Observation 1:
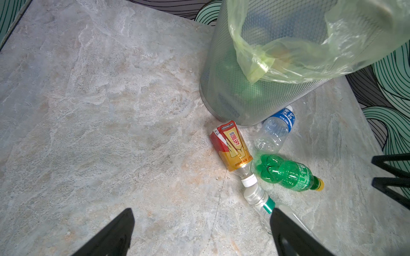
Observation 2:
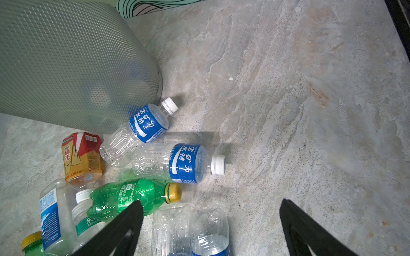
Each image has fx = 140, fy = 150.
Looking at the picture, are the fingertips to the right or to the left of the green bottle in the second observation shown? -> Right.
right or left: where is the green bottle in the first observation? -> Right.
